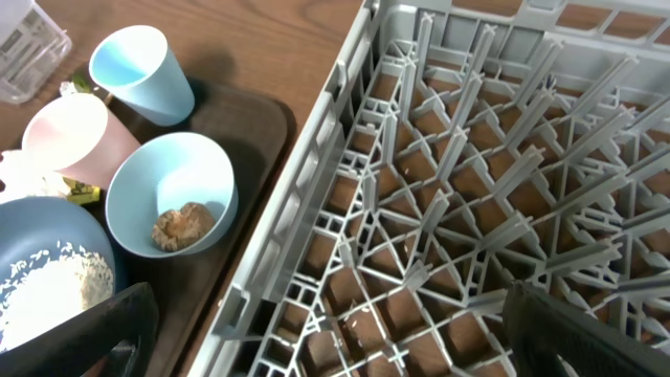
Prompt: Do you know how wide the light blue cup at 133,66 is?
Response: 0.07 metres

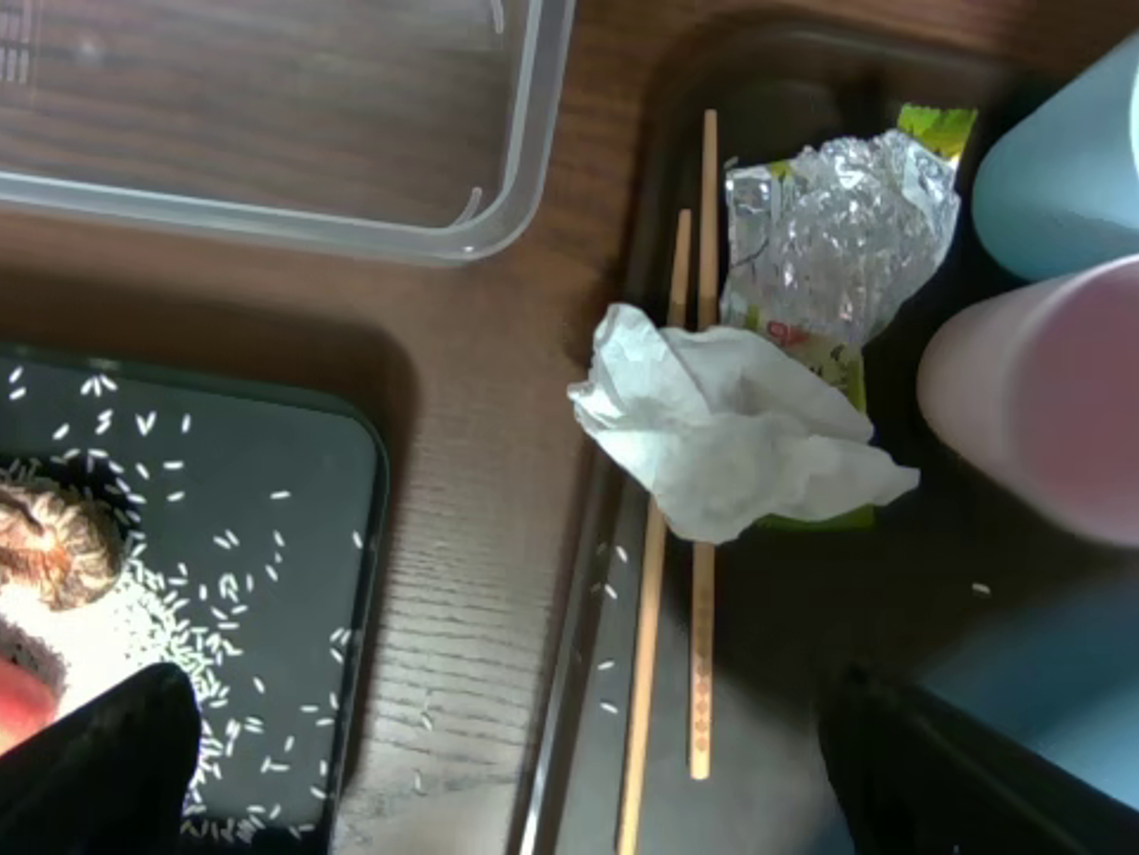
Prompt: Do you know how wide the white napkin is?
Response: 0.06 metres

